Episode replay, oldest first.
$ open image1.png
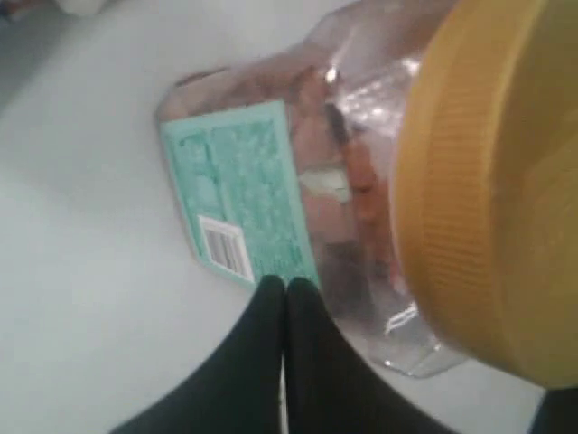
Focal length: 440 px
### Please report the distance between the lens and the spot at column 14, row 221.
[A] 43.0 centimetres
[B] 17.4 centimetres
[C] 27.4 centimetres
B

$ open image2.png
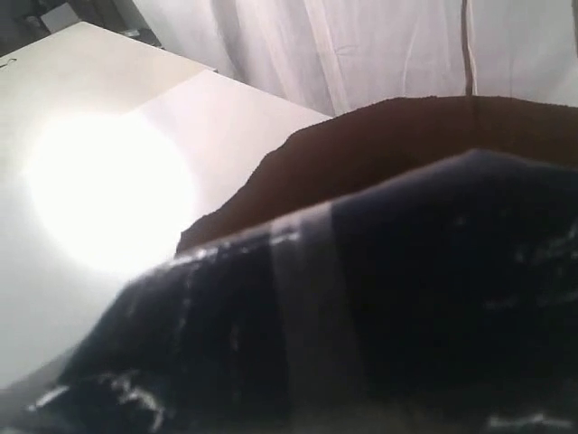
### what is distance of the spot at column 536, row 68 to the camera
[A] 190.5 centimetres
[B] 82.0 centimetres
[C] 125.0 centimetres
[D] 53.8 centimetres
D

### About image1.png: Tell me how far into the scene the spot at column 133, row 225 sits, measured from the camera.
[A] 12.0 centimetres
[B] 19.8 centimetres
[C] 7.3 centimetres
B

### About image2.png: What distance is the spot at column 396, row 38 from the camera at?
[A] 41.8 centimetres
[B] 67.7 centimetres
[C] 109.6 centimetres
B

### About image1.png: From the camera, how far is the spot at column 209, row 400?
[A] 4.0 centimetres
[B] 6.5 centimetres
B

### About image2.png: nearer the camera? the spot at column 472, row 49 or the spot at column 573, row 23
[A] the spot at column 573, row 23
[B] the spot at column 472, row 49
A

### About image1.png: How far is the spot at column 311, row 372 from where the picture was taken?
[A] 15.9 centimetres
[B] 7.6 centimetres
B

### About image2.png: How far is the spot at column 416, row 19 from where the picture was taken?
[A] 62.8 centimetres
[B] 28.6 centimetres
A

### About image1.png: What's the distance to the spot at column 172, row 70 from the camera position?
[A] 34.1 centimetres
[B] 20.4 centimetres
B

